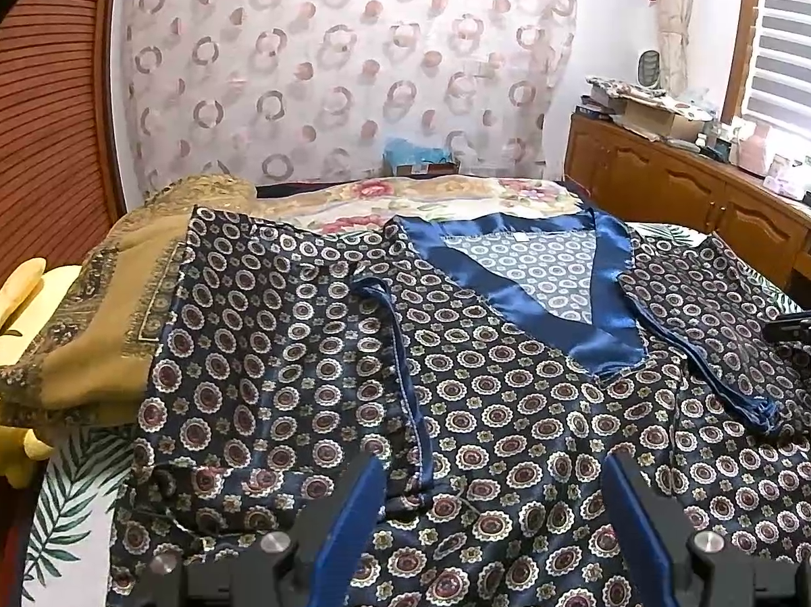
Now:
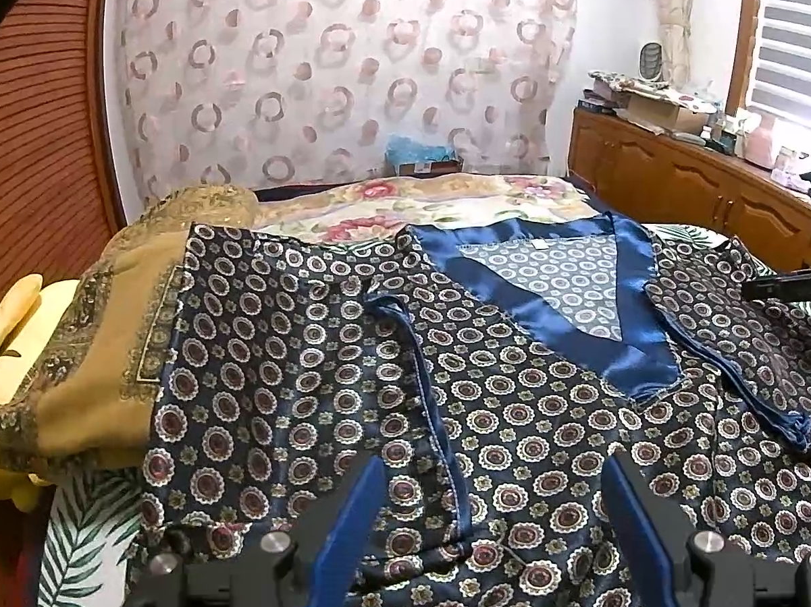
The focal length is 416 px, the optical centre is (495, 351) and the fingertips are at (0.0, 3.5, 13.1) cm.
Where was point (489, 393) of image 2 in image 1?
[460, 366]
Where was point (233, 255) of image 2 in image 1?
[231, 236]
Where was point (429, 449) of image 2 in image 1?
[399, 411]
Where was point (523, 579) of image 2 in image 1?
[476, 526]
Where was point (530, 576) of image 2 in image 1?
[482, 524]
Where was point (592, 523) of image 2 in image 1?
[546, 481]
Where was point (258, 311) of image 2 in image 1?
[252, 286]
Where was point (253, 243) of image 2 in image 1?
[250, 227]
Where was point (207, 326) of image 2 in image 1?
[205, 296]
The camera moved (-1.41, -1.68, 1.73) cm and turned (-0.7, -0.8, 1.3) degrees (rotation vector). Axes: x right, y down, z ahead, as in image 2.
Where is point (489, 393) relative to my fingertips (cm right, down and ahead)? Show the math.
Match in image 1: (460, 366)
Lens distortion: small
Corrected for the turn = (460, 366) rotated by (0.7, 0.8, -1.3) degrees = (466, 362)
Parallax in y = 362 - 393 = -31 px
Pixels from centre = 362 - 351 = 11 px
Depth = (focal length * move down - pixels from centre * move ahead) / parallax = (416 * (-1.68) - 11 * 1.73) / (-31) = (-698.88 - 19.03) / (-31) = -717.91 / (-31) = 23.2 cm
Right of the camera = (x - centre x) * depth / focal length = (489 - 495) * 23.2 / 416 = -0.3 cm
Down from the camera = (y - centre y) * depth / focal length = (393 - 351) * 23.2 / 416 = 2.3 cm
Offset = (right, down, depth) - fingertips = (-0.3, 2.3, 23.2) - (0.0, 3.5, 13.1) = (-0.3, -1.2, 10.1) cm
Between the fingers? no
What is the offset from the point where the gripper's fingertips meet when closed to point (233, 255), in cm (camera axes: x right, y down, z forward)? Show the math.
Match in image 1: (231, 236)
Lens distortion: too large to triangulate
Estimated depth ≈ 22.3 cm
Right of the camera ≈ -16.8 cm
Down from the camera ≈ -6.2 cm
Offset = (right, down, depth) - fingertips = (-16.8, -6.2, 22.3) - (0.0, 3.5, 13.1) = (-16.8, -9.7, 9.2) cm
Between the fingers? no
